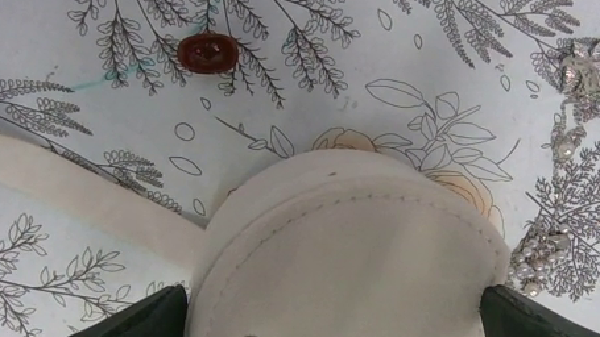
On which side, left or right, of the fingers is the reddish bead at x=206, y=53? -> Easy: left.
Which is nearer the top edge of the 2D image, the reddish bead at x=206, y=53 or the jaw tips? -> The reddish bead at x=206, y=53 is closer to the top edge than the jaw tips.
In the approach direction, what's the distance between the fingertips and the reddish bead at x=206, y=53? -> 6.1 centimetres forward.
